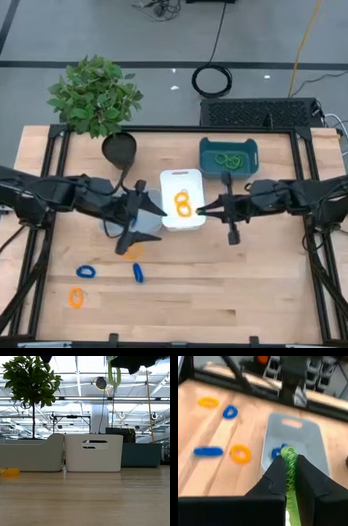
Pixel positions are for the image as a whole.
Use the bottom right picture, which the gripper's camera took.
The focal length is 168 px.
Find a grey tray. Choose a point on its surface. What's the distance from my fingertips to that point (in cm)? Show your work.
Where the fingertips would meet: at (288, 462), depth ≈ 10.9 cm
Grey tray: at (313, 438), depth ≈ 45.1 cm
Forward = object depth - fingertip depth = 45.1 - 10.9 = 34.2 cm
Right of the fingertips ≈ 10.0 cm
Down from the fingertips ≈ -0.7 cm
Straight-line distance = √(forward² + right² + down²) = √(34.2² + 10.0² + (-0.7)²) = 35.6 cm
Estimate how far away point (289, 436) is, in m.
0.48
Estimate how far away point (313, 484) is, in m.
0.07
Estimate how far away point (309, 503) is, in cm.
6.8
